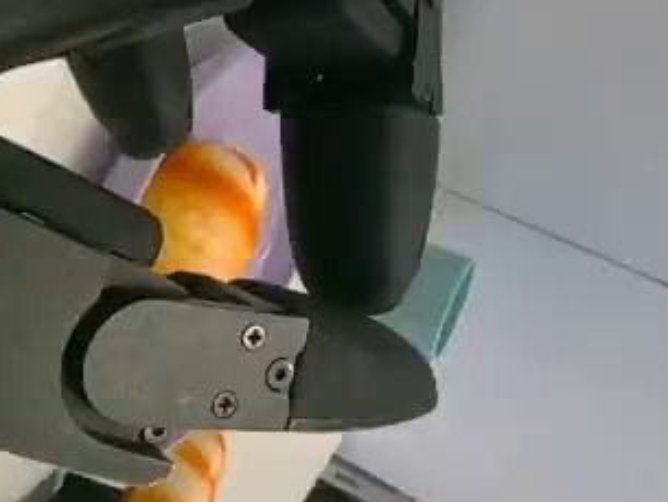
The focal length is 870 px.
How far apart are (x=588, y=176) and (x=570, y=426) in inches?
11.00

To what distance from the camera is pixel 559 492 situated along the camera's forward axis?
89.5 cm

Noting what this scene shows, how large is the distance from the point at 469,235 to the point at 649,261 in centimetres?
15.4

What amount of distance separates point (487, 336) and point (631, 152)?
0.840 feet

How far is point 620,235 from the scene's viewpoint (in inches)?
26.91

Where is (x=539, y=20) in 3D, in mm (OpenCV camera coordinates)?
(148, -166, 614)

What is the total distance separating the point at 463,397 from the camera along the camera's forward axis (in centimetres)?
89.5

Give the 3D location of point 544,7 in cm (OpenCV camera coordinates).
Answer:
(15.0, -17.4, 60.7)

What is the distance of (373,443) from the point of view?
3.378 feet

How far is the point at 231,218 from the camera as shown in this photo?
32.6 centimetres

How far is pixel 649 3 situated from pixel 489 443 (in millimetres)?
507

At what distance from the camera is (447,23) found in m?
0.656

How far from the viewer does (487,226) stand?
75.1 centimetres

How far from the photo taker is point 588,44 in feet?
1.986

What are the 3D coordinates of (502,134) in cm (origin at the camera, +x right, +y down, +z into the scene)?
(13.4, -9.4, 68.8)

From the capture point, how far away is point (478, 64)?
66.2 centimetres

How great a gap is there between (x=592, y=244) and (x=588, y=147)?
0.292 feet
